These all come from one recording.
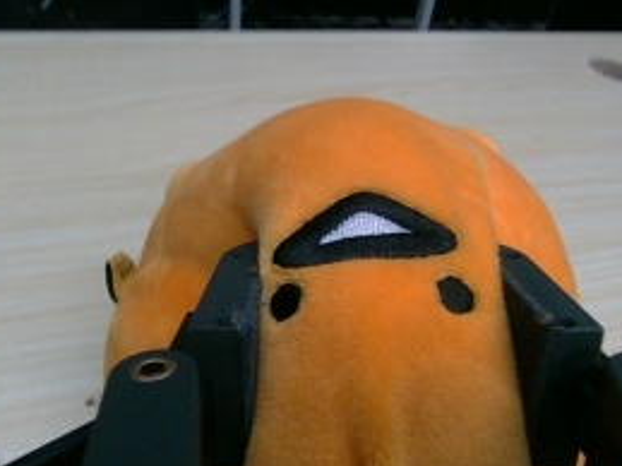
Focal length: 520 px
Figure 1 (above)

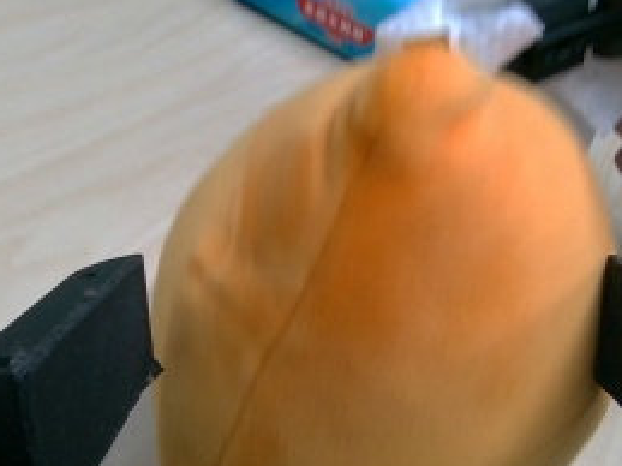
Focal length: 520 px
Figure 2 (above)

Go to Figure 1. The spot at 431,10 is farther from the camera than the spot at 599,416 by 1908 mm.
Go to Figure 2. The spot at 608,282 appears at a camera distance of 91 mm.
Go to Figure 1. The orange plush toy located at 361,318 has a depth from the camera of 80 mm.
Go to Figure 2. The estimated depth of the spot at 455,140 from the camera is 85 mm.
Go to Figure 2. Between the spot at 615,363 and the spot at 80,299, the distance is 89 mm.
